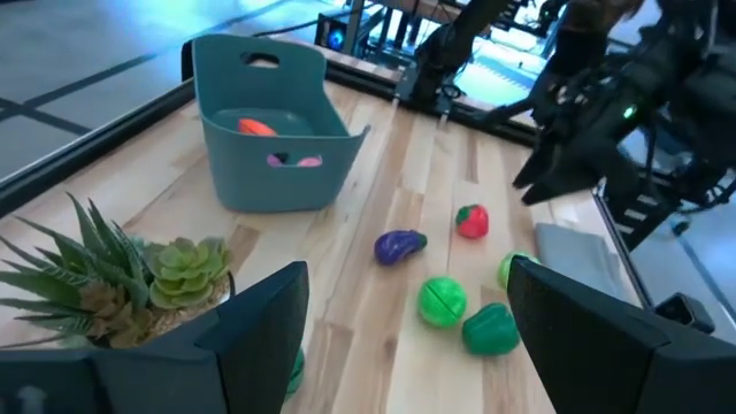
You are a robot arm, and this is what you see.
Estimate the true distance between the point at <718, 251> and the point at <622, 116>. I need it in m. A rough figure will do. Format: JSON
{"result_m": 3.11}
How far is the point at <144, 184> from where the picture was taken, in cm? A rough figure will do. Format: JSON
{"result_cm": 44}
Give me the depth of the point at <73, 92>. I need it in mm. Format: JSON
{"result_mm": 2009}
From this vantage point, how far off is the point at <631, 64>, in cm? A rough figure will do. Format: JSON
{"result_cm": 36}
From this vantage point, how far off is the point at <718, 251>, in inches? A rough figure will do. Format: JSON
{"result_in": 101}
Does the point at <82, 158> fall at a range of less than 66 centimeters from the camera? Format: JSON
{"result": true}
